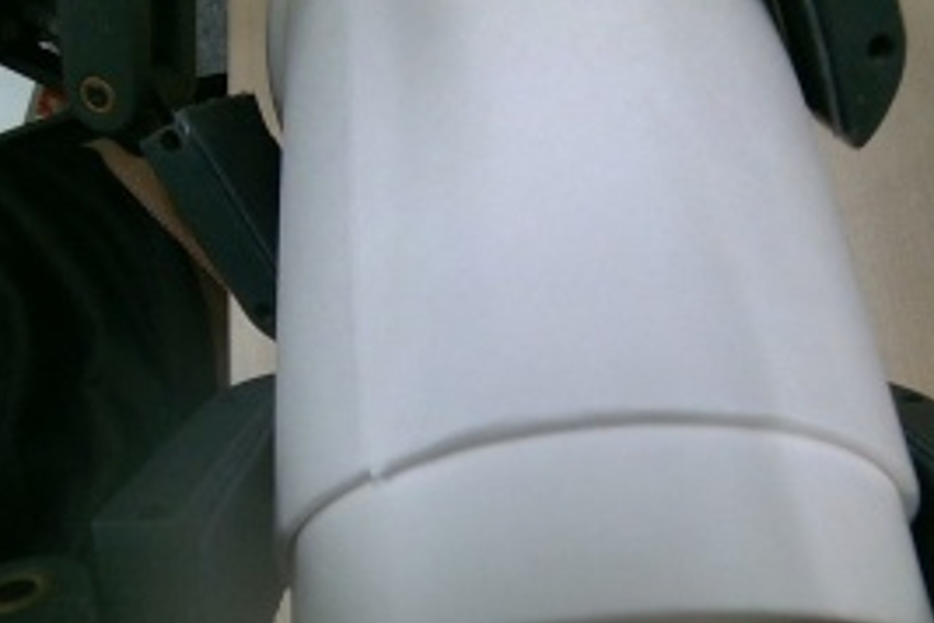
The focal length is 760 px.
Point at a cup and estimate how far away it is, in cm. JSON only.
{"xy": [578, 306], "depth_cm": 5.6}
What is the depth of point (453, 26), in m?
0.069
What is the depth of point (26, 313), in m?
0.250
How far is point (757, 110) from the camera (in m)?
0.070
